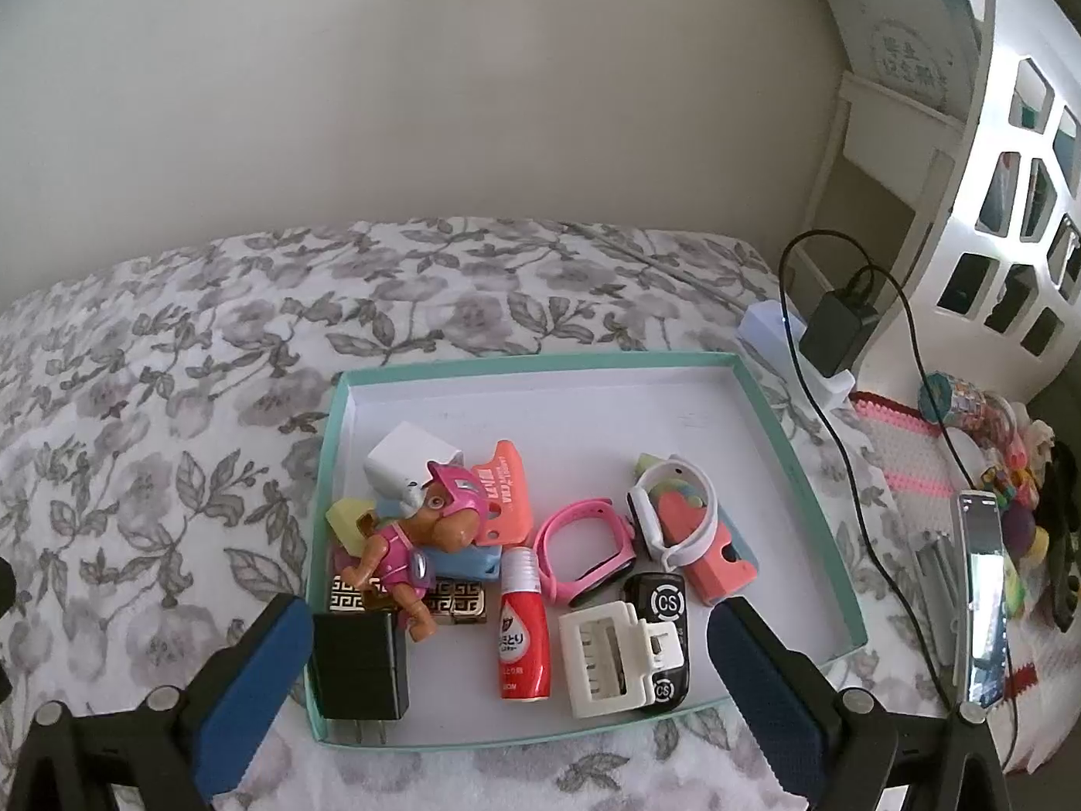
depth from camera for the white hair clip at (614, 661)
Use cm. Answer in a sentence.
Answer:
The z-distance from the camera to the white hair clip at (614, 661) is 19.7 cm.
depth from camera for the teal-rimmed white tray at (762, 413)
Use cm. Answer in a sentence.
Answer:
The z-distance from the camera to the teal-rimmed white tray at (762, 413) is 30.5 cm.
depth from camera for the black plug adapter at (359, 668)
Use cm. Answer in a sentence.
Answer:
The z-distance from the camera to the black plug adapter at (359, 668) is 18.9 cm.
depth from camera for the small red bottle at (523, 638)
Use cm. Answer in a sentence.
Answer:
The z-distance from the camera to the small red bottle at (523, 638) is 20.7 cm.
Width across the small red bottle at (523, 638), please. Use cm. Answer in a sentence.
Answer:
The span of the small red bottle at (523, 638) from edge to edge is 2.2 cm.
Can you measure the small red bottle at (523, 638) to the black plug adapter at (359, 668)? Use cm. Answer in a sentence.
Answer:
The distance separating the small red bottle at (523, 638) and the black plug adapter at (359, 668) is roughly 7.6 cm.
